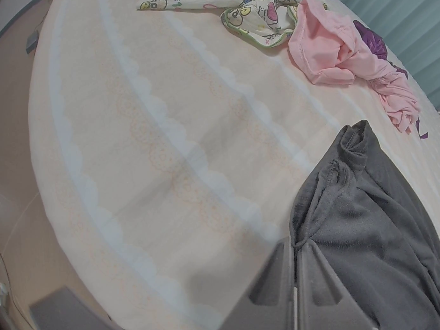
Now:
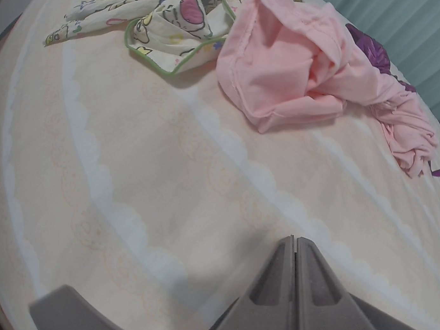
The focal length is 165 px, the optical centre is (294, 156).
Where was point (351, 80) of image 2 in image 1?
[359, 60]
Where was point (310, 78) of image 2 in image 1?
[338, 58]
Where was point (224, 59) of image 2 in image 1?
[292, 43]
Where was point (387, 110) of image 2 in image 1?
[383, 84]
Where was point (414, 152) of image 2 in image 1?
[401, 112]
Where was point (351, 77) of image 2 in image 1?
[359, 59]
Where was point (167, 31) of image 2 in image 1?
[257, 22]
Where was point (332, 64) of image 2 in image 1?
[350, 51]
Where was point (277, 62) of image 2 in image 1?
[321, 48]
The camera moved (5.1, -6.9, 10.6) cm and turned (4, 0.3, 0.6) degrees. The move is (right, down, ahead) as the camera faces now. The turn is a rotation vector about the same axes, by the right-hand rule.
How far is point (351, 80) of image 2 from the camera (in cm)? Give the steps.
Match in image 1: (359, 60)
Lens distortion: too large to triangulate
Depth ~ 14.4 cm
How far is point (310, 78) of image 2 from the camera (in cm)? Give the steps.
Match in image 1: (338, 58)
Lens distortion: too large to triangulate
Depth ~ 13.4 cm
